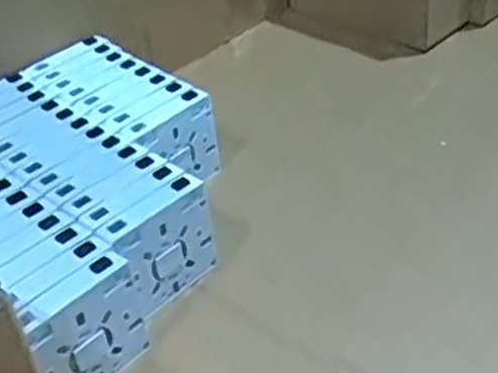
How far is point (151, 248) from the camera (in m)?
0.539
